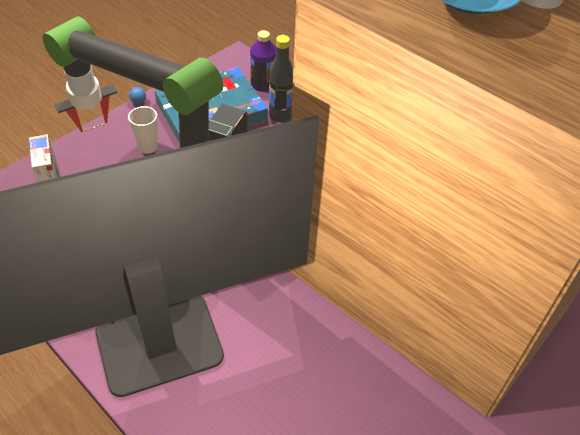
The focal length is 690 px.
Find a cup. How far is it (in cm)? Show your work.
Location: (144, 128)
Endpoints: (133, 132), (156, 127)
Span in the image = sqrt((156 - 133)^2 + (132 - 127)^2) = 24 px
Actual span ≈ 5.4 cm
Distance = focal length * actual span / span in the image = 690 * 5.4 / 24 = 155.3 cm
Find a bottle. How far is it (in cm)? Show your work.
Location: (262, 61)
Endpoints: (263, 31), (263, 91)
Span in the image = 91 - 31 = 60 px
Actual span ≈ 16.0 cm
Distance = focal length * actual span / span in the image = 690 * 16.0 / 60 = 184.0 cm
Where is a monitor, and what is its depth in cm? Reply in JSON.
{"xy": [154, 248], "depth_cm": 111.6}
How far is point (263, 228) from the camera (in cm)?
118.3
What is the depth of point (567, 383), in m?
1.317
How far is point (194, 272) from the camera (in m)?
1.203
